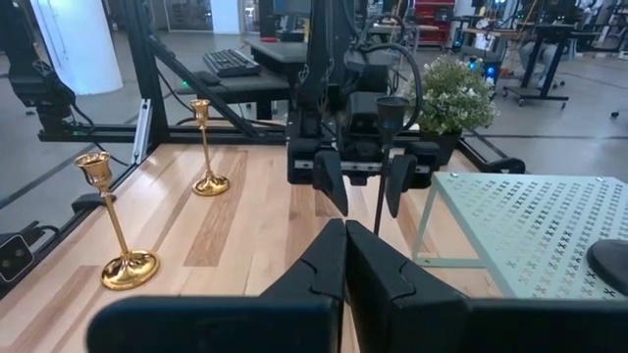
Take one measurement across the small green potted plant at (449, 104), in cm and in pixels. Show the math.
Actual size ~ 14.0 cm
Edges: (419, 125), (485, 81)
Apparent size = sqrt((485 - 419)**2 + (125 - 81)**2) = 79 px
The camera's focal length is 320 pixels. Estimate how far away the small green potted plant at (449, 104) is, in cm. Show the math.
Distance = focal length * actual size / apparent size = 320 * 14.0 / 79 = 56.7 cm
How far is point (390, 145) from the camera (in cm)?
29.1
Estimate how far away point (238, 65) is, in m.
1.093
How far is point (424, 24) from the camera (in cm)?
489.4
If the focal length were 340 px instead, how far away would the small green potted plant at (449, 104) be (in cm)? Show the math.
Distance = focal length * actual size / apparent size = 340 * 14.0 / 79 = 60.3 cm
